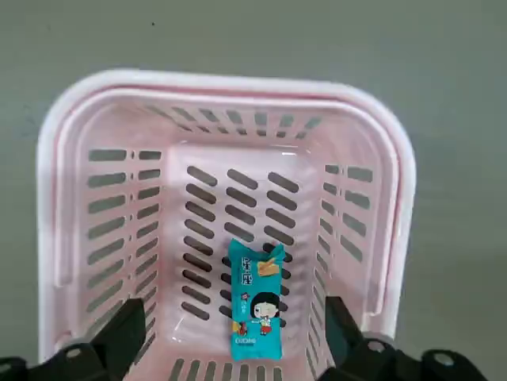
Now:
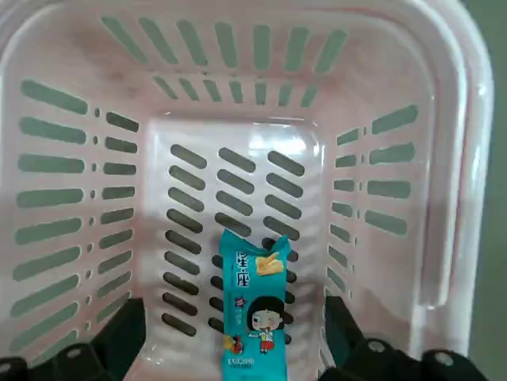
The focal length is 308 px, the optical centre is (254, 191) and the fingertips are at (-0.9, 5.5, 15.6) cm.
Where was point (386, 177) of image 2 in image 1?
[354, 215]
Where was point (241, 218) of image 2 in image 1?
[246, 227]
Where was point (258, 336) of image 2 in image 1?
[259, 322]
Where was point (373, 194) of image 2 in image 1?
[346, 224]
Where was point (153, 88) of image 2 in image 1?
[174, 128]
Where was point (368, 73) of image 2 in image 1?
[341, 137]
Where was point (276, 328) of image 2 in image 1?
[273, 316]
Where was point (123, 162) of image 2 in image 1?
[150, 186]
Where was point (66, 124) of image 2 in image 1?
[113, 171]
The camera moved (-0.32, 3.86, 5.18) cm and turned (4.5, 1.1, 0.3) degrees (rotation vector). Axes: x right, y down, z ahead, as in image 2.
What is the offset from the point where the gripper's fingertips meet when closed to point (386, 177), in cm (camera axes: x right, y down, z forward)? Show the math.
Match in image 1: (354, 215)
Lens distortion: small
Without the rotation = (354, 215) rotated by (-4.5, -1.1, -0.3) degrees = (349, 239)
Parallax in y = 239 - 177 = 62 px
Pixels from centre = 239 - 191 = 48 px
Depth = (focal length * move down - pixels from centre * move ahead) / parallax = (308 * 3.86 - 48 * 5.18) / 62 = (1188.88 - 248.64) / 62 = 940.24 / 62 = 15.2 cm
Right of the camera = (x - centre x) * depth / focal length = (386 - 254) * 15.2 / 308 = 6.5 cm
Down from the camera = (y - centre y) * depth / focal length = (177 - 191) * 15.2 / 308 = -0.7 cm
From the fingertips = (right, down, depth) - fingertips = (6.5, -0.7, 15.2) - (-0.9, 5.5, 15.6) = (7.4, -6.2, -0.4) cm
If I closed now, would that point be between the fingertips? no
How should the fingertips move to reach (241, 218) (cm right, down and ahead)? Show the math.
Match in image 1: (246, 227)
Lens distortion: small
Without the rotation = (246, 227) rotated by (-4.5, -1.1, -0.3) degrees = (240, 252)
Parallax in y = 252 - 218 = 34 px
Pixels from centre = 252 - 191 = 61 px
Depth = (focal length * move down - pixels from centre * move ahead) / parallax = (308 * 3.86 - 61 * 5.18) / 34 = (1188.88 - 315.98) / 34 = 872.9 / 34 = 25.7 cm
Right of the camera = (x - centre x) * depth / focal length = (241 - 254) * 25.7 / 308 = -1.1 cm
Down from the camera = (y - centre y) * depth / focal length = (218 - 191) * 25.7 / 308 = 2.3 cm
From the fingertips = (right, down, depth) - fingertips = (-1.1, 2.3, 25.7) - (-0.9, 5.5, 15.6) = (-0.2, -3.2, 10.1) cm
If I closed now, would that point be between the fingertips? no
